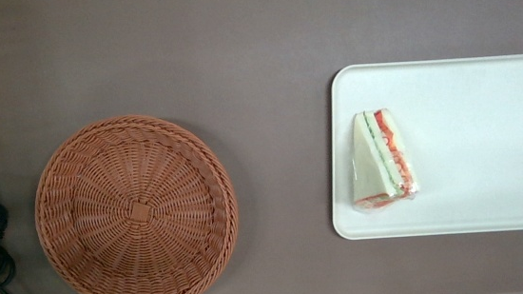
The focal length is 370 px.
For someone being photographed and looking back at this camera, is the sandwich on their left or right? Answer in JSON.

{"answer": "left"}

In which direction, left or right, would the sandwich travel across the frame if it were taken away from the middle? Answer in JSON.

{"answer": "right"}

